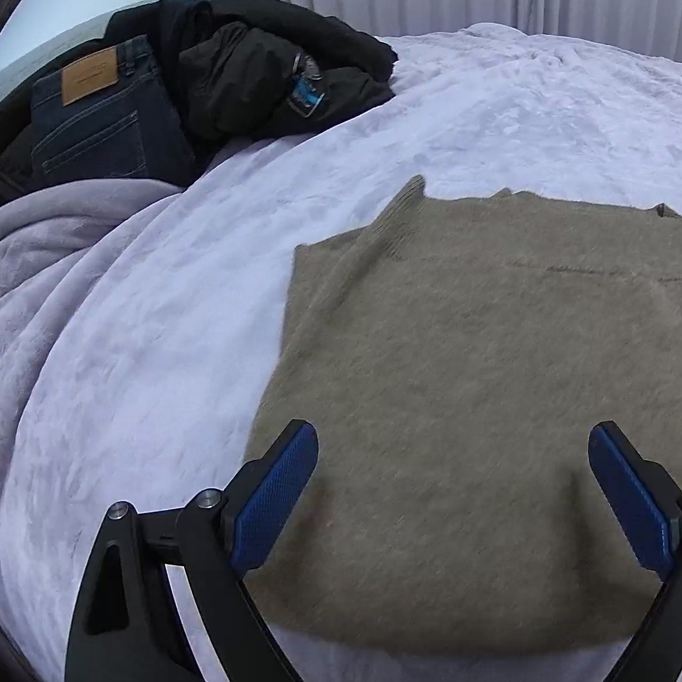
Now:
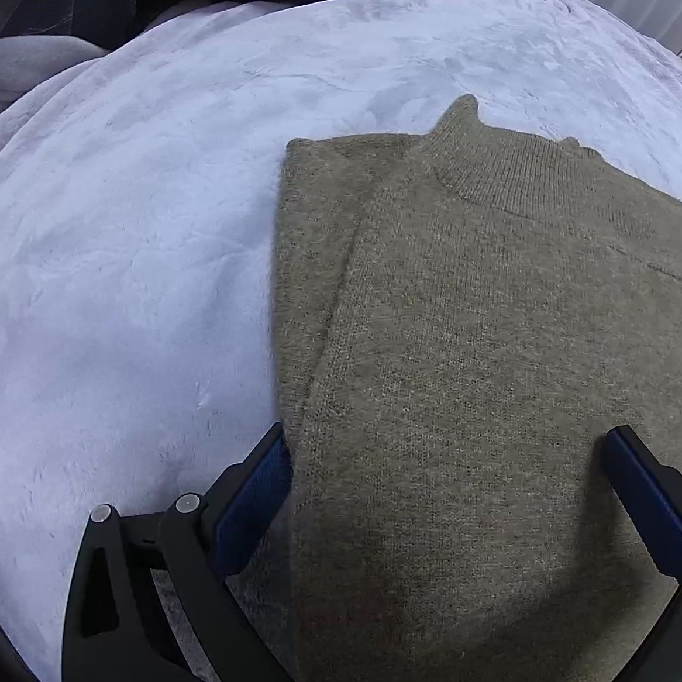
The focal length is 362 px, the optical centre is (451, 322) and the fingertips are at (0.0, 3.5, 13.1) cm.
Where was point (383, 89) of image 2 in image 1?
[366, 194]
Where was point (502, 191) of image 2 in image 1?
[427, 246]
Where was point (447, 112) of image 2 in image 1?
[394, 198]
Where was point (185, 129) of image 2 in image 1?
[241, 243]
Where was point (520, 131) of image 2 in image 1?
[456, 198]
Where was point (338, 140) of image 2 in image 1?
[327, 240]
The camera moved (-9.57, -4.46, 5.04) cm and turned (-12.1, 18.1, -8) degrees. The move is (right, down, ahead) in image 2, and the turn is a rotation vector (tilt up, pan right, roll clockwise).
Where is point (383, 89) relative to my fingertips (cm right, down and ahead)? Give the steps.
In image 1: (366, 194)
Lens distortion: noticeable, but triangulation still works here
Without the rotation = (366, 194) rotated by (12.1, -18.1, 8) degrees = (242, 49)
Parallax in x = 242 - 383 = -141 px
Pixels from centre = 242 - 451 = -209 px
Depth = (focal length * move right - pixels from centre * move ahead) / parallax = (362 * (-9.57) - (-209) * 5.04) / (-141) = (-3464.34 - (-1053.36)) / (-141) = -2410.98 / (-141) = 17.1 cm
Right of the camera ~ -3.8 cm
Down from the camera ~ -13.2 cm
From the fingertips = (right, down, depth) - fingertips = (-3.8, -13.2, 17.1) - (0.0, 3.5, 13.1) = (-3.8, -16.7, 4.0) cm
Would the fingertips close on that exact spot? no
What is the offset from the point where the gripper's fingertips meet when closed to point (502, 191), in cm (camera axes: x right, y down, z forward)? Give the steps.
In image 1: (427, 246)
Lens distortion: small
Without the rotation = (427, 246) rotated by (12.1, -18.1, 8) degrees = (318, 140)
Parallax in x = 318 - 502 = -184 px
Pixels from centre = 318 - 451 = -133 px
Depth = (focal length * move right - pixels from centre * move ahead) / parallax = (362 * (-9.57) - (-133) * 5.04) / (-184) = (-3464.34 - (-670.32)) / (-184) = -2794.02 / (-184) = 15.2 cm
Right of the camera ~ 2.3 cm
Down from the camera ~ -5.8 cm
From the fingertips = (right, down, depth) - fingertips = (2.3, -5.8, 15.2) - (0.0, 3.5, 13.1) = (2.3, -9.3, 2.1) cm
Would the fingertips close on that exact spot? no
